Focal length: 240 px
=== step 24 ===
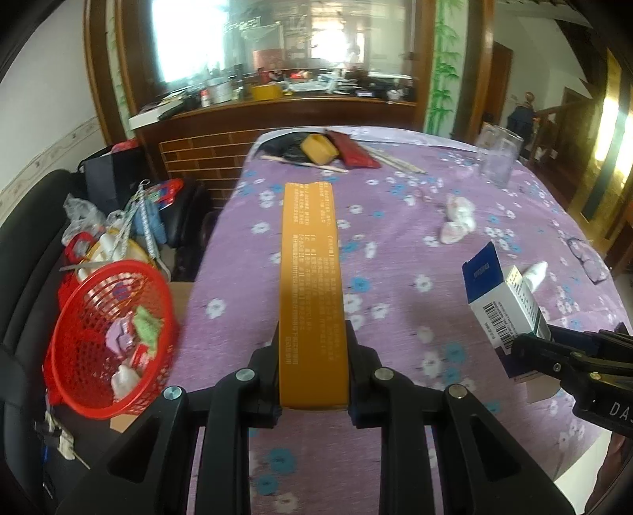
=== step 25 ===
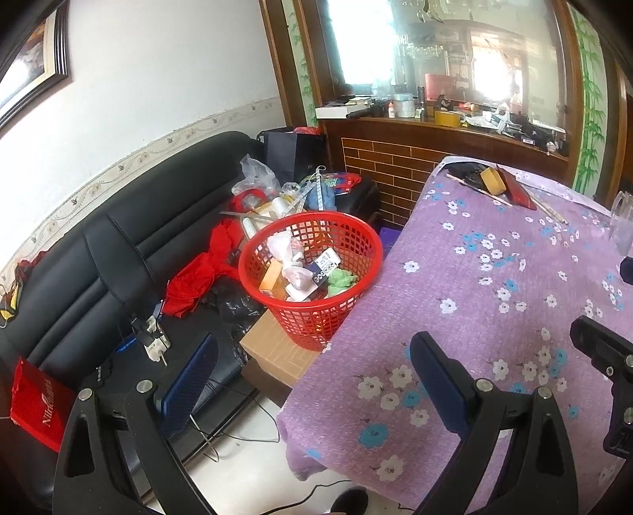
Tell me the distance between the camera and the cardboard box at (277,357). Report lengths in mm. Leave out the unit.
420
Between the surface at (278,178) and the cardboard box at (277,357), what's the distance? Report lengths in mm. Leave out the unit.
948
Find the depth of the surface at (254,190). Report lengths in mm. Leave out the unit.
1005
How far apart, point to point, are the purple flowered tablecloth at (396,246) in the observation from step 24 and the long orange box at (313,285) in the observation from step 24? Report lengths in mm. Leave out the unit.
256
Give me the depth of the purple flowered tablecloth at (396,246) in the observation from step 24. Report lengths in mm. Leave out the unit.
319
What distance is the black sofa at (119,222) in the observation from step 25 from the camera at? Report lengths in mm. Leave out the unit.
752
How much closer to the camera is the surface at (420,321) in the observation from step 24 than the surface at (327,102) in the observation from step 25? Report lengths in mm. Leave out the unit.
834
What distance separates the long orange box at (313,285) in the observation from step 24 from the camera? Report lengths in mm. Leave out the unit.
91
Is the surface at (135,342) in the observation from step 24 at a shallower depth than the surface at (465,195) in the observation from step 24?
Yes
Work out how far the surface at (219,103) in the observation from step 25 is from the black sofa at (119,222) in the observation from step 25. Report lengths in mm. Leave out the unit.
897
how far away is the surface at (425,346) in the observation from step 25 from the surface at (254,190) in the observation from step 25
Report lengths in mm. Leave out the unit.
1027
